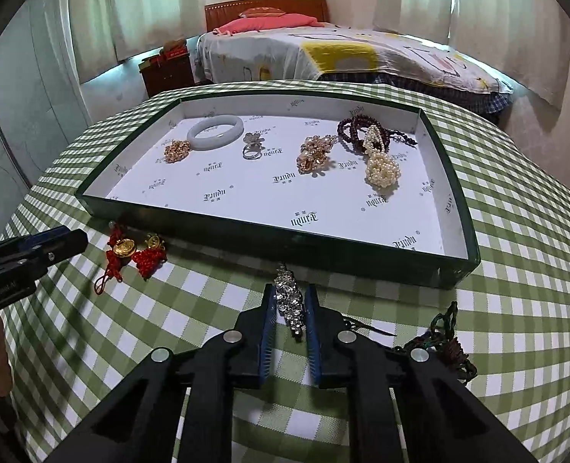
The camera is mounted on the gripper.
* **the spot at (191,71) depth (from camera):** 163.2 centimeters.
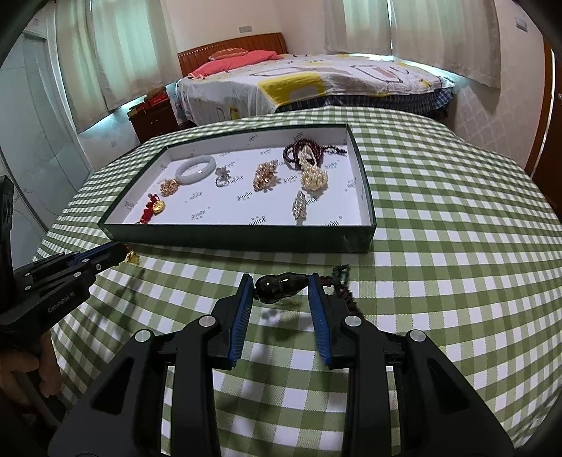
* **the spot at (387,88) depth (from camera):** 71.0 centimeters.
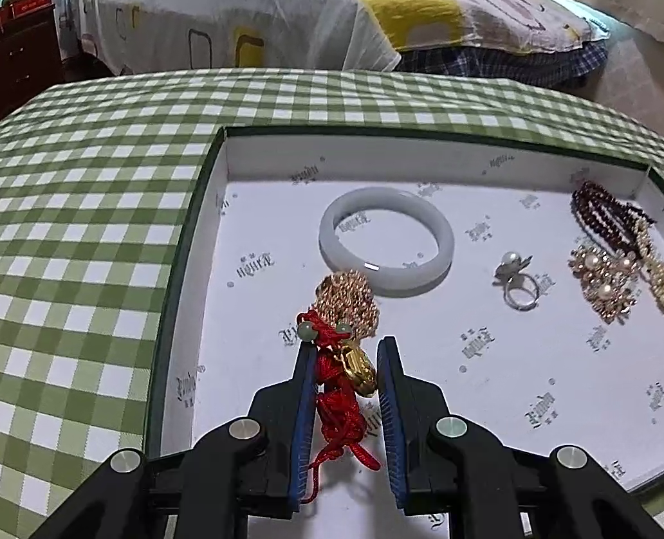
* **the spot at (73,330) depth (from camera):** 15.5 centimeters.
